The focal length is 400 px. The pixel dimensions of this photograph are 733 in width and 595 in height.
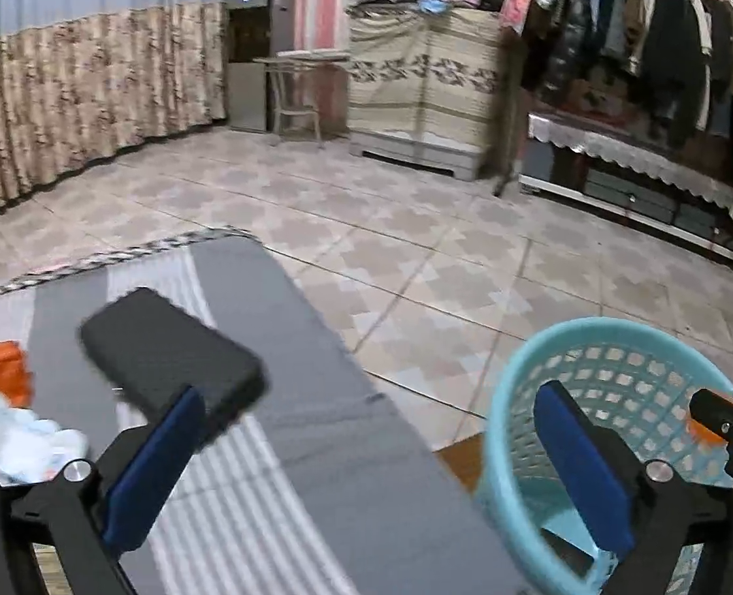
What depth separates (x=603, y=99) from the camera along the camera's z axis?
172.4 cm

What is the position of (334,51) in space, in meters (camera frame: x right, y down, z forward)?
(-0.196, -1.474, 2.101)

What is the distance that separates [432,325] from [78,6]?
8.201 feet

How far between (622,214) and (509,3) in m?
1.137

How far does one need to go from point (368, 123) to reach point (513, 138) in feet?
2.576

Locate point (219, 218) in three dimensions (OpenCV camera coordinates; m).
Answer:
(-0.579, -0.306, 1.498)

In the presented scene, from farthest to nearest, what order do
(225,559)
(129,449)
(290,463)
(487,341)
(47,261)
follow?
(47,261)
(487,341)
(290,463)
(225,559)
(129,449)

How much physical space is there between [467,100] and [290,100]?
1.237m

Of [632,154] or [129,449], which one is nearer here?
[129,449]

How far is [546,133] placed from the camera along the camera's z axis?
168.3 centimetres

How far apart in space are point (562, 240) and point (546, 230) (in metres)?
0.091

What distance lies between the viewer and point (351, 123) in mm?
2078

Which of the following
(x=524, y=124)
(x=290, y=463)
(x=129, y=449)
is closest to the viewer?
(x=129, y=449)

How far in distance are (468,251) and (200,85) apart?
7.494 feet

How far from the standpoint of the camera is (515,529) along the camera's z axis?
0.166m

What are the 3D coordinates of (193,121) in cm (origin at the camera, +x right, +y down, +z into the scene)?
(-124.6, -124.8, 249.7)

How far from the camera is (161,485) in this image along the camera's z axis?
7.8 cm

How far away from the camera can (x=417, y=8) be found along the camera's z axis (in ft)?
5.041

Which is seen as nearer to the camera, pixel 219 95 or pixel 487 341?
pixel 487 341

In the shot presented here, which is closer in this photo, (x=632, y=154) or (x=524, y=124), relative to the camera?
(x=632, y=154)

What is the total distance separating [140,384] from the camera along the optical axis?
0.758 feet

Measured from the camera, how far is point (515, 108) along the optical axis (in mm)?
1845

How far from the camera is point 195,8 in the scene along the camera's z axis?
2028mm
